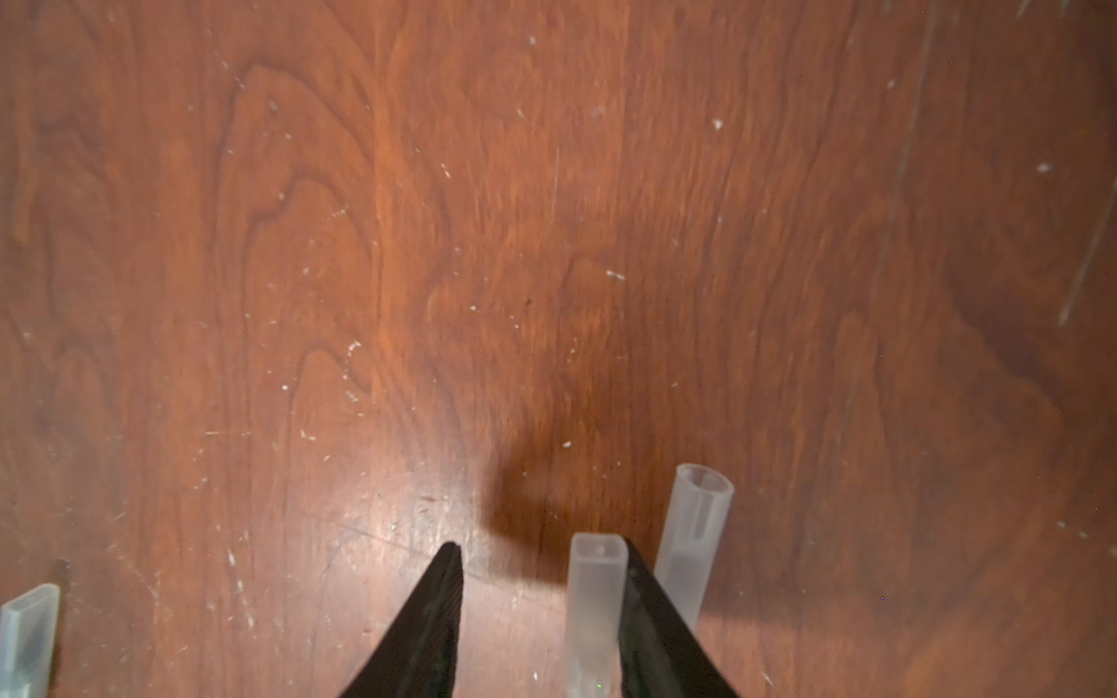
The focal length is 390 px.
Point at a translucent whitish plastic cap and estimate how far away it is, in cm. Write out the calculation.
Pixel: (704, 490)
Edge pixels: (662, 538), (715, 553)
Size in the image = sqrt((715 - 662)^2 + (553 - 538)^2) = 55 px
Real size: about 1.3 cm
Distance = focal length * real size / size in the image = 390 * 1.3 / 55 = 9.2 cm
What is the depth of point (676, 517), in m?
0.095
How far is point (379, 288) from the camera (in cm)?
10.7
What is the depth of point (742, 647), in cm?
10.1
